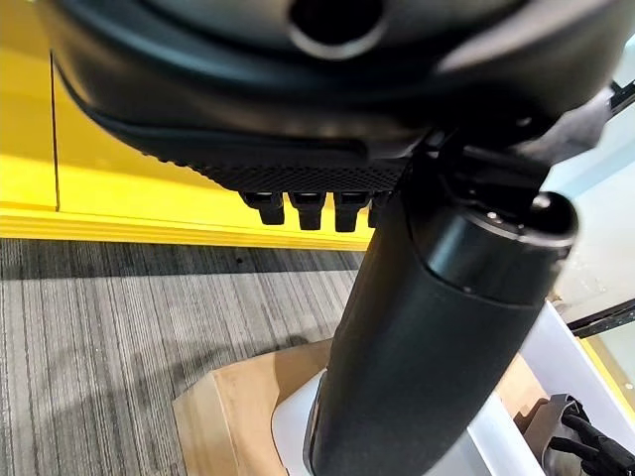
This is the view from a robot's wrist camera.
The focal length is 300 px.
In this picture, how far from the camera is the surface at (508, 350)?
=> 7.9cm.
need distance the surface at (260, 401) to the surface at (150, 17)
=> 45.0cm.
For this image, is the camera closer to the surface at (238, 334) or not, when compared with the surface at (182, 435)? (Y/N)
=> N.
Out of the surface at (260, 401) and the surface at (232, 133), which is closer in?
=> The surface at (232, 133).
